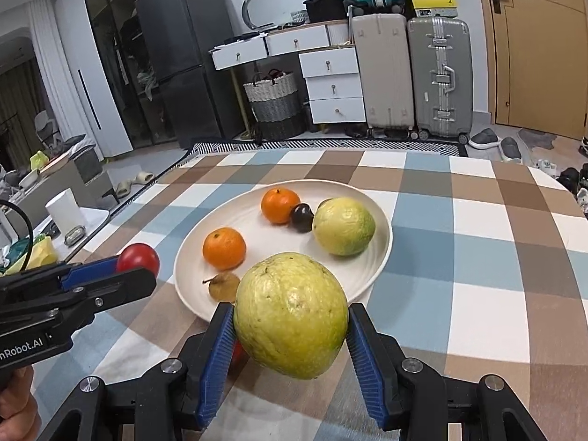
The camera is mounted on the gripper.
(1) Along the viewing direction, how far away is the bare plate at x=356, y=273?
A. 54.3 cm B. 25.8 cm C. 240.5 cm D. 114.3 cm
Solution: B.
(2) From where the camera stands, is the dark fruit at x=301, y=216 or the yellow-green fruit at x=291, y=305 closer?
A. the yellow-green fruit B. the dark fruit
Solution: A.
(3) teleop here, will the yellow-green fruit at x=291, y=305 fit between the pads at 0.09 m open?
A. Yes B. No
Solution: A.
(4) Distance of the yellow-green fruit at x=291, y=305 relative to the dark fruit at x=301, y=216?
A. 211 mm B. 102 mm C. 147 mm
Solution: A.
